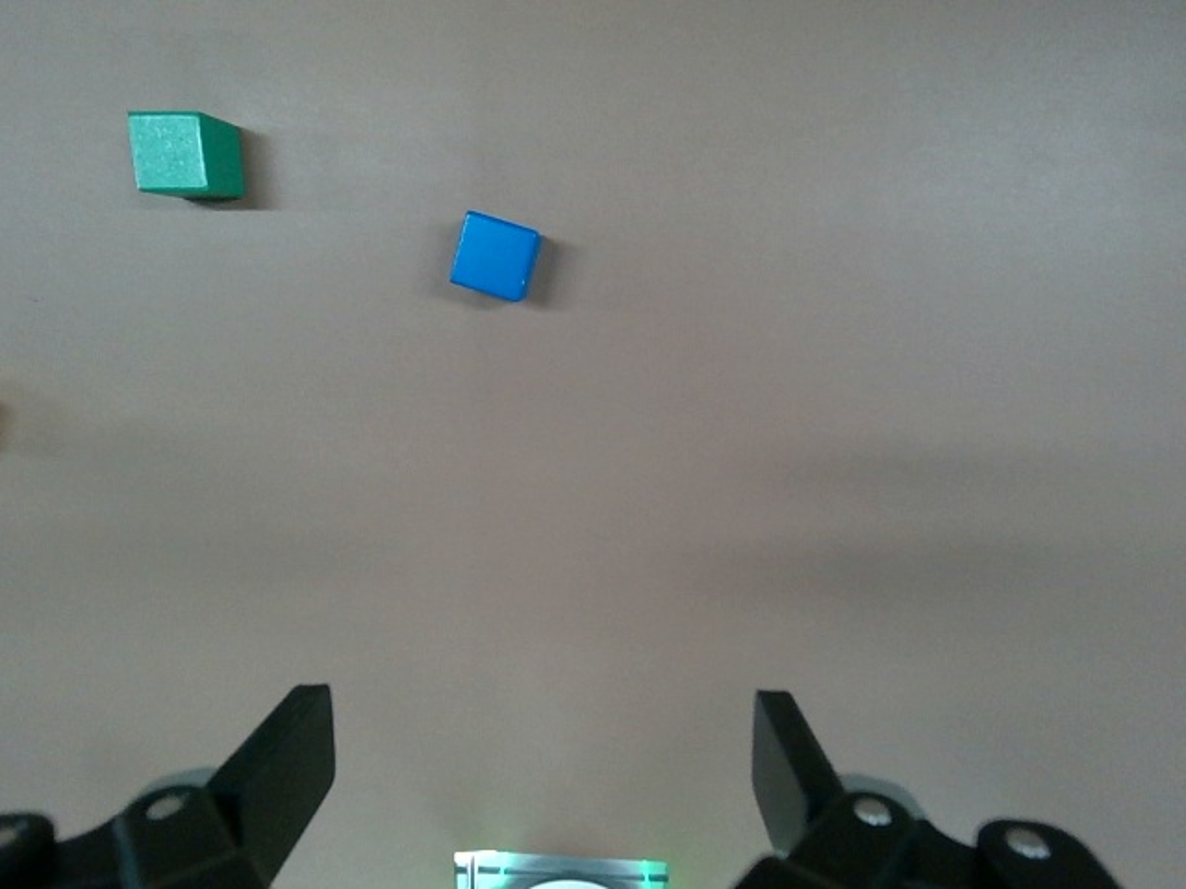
**Question:** Tell me how wide the blue block at 495,249 is. (Unit: centimetres)
**Answer:** Looks like 5.2 cm.

**Question:** What is the distance between the camera and the blue block at 495,249? (Unit: centimetres)
**Answer:** Maybe 48.1 cm.

